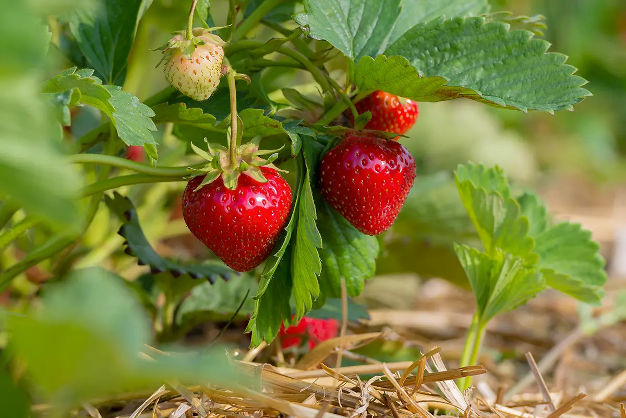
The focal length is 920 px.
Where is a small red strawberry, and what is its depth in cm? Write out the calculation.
Position in the image: (237, 205)
Edge pixels: (227, 150), (244, 270)
Apparent size = sqrt((244 - 227)^2 + (270 - 150)^2) = 121 px
True size ≈ 3.9 cm
Depth = focal length * true size / apparent size = 920 * 3.9 / 121 = 29.7 cm
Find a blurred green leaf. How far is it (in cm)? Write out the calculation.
Position in the image: (99, 343)
Edge pixels: (11, 322), (231, 374)
Apparent size = sqrt((231 - 11)^2 + (374 - 322)^2) = 226 px
True size ≈ 4.8 cm
Depth = focal length * true size / apparent size = 920 * 4.8 / 226 = 19.5 cm
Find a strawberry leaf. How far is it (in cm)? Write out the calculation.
Position in the image: (149, 252)
Edge pixels: (104, 200), (213, 282)
Apparent size = sqrt((213 - 104)^2 + (282 - 200)^2) = 136 px
True size ≈ 5.0 cm
Depth = focal length * true size / apparent size = 920 * 5.0 / 136 = 33.8 cm
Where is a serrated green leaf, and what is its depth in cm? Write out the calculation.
Position in the image: (475, 49)
Edge pixels: (362, 59), (586, 81)
Apparent size = sqrt((586 - 362)^2 + (81 - 59)^2) = 225 px
True size ≈ 7.2 cm
Depth = focal length * true size / apparent size = 920 * 7.2 / 225 = 29.4 cm
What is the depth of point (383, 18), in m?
0.310
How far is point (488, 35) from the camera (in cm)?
29.9
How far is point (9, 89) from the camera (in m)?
0.200
